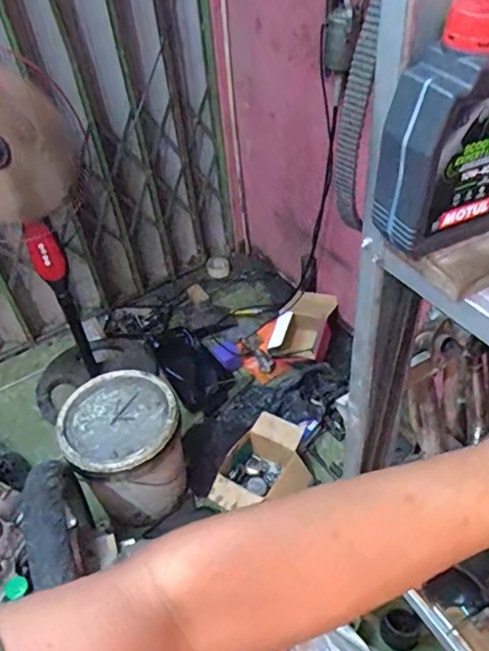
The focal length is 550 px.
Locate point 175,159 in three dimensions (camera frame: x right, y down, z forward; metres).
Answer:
(-0.236, -0.564, 1.902)

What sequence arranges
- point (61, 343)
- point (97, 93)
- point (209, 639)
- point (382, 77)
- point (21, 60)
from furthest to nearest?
point (61, 343)
point (97, 93)
point (21, 60)
point (382, 77)
point (209, 639)

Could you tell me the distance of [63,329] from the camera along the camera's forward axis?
2063 mm

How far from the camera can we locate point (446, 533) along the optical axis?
0.289 meters

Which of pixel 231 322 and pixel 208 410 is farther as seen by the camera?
pixel 231 322

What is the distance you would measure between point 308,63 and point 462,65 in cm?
123.8

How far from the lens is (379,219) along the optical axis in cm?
52.3

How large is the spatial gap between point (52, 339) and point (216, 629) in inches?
73.89

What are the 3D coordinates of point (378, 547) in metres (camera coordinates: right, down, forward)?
(0.072, 0.120, 0.292)

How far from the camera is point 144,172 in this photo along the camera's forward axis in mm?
1859

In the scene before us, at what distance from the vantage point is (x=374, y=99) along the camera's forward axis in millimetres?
474

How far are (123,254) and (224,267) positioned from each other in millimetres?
408

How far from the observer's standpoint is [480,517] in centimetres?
28.9

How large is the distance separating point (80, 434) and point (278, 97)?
1145 mm

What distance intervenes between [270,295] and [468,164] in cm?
168.6

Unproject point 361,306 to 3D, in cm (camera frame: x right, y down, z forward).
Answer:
(13.6, -2.2, 63.9)

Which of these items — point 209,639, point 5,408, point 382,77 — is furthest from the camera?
point 5,408

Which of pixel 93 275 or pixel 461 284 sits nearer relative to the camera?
pixel 461 284

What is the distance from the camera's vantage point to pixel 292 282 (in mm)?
2116

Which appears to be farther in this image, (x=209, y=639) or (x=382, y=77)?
(x=382, y=77)

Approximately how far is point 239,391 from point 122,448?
0.523 meters

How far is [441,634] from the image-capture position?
81.5cm

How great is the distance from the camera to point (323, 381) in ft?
5.309
